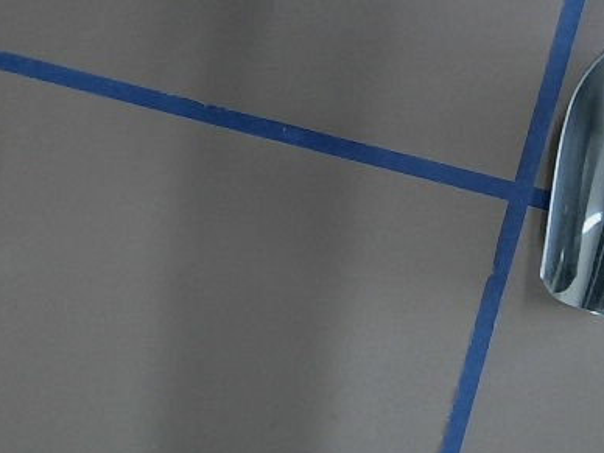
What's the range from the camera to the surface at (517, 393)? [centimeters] ~37.5 centimeters
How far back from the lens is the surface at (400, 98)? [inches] ~14.4 inches
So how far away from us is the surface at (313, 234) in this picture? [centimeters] ~38.0 centimeters
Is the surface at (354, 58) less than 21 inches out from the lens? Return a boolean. true
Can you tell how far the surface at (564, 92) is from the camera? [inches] ~13.9 inches
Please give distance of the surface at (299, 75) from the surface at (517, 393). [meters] ~0.201 meters
